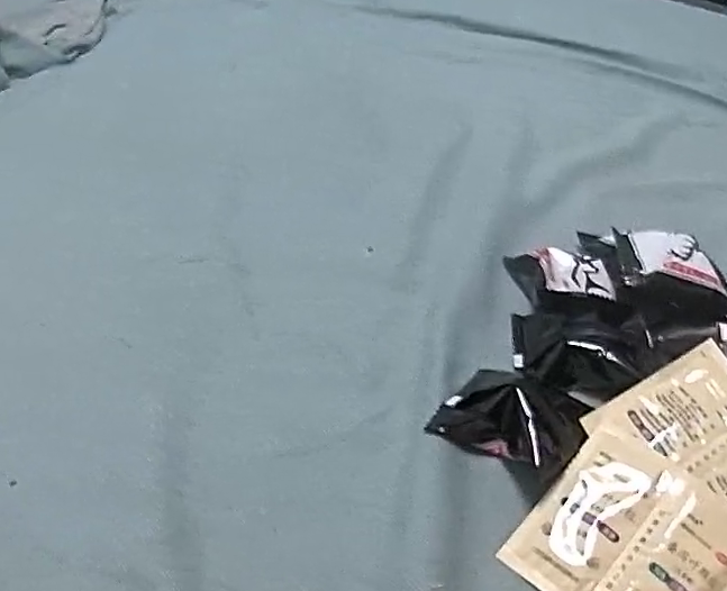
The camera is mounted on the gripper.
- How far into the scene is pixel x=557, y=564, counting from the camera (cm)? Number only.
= 25.4
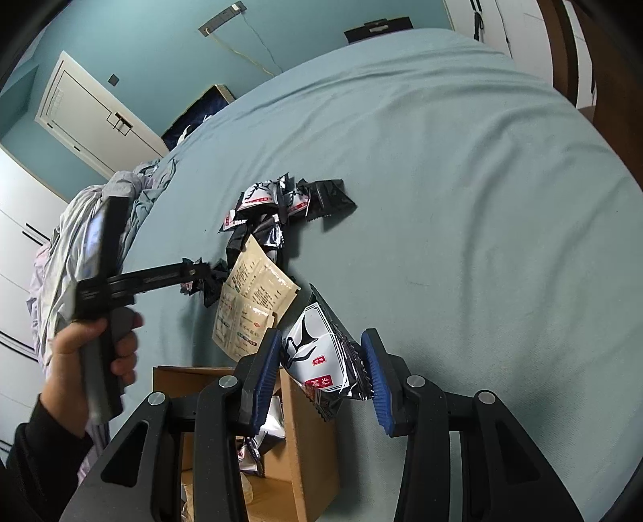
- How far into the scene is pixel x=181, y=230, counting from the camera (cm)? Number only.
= 44.8
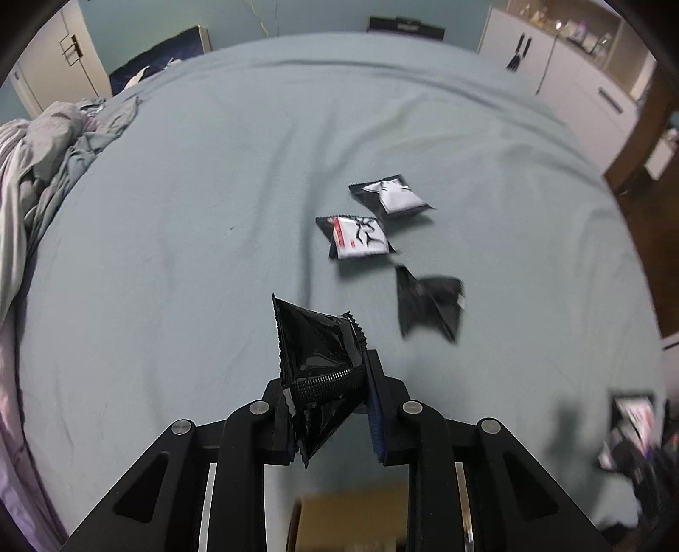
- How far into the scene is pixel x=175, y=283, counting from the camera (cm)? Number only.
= 20.8
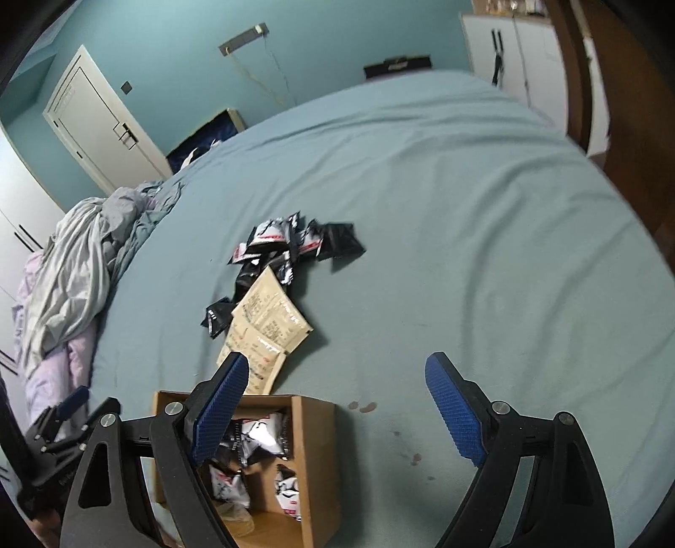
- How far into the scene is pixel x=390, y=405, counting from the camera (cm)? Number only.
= 20.6
